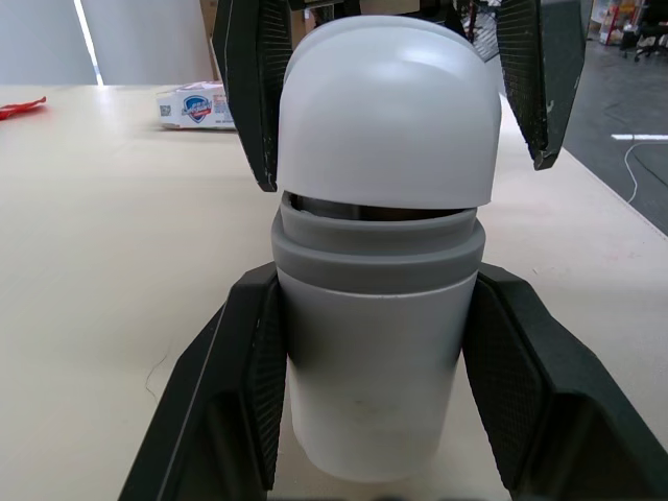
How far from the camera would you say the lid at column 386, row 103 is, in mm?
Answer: About 64 mm
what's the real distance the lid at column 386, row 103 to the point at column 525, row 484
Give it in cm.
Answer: About 6.6 cm
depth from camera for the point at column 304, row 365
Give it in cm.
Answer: About 8.4 cm
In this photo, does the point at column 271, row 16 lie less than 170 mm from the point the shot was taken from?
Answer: Yes
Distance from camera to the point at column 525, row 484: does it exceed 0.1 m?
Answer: No
